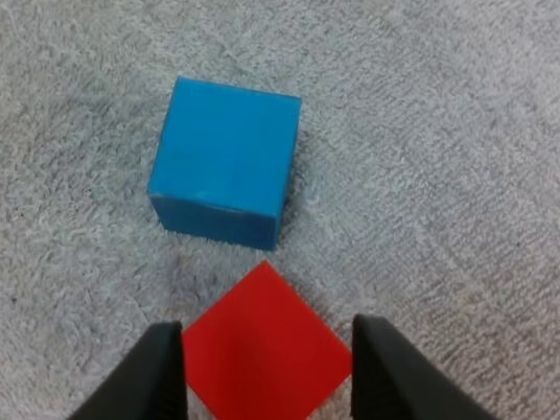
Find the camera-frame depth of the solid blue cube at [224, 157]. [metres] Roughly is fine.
0.18 m
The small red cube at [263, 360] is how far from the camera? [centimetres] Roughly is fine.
17 cm
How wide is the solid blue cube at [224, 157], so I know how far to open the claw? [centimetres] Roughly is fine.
4 cm
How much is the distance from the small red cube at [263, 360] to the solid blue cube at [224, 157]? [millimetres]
57 mm
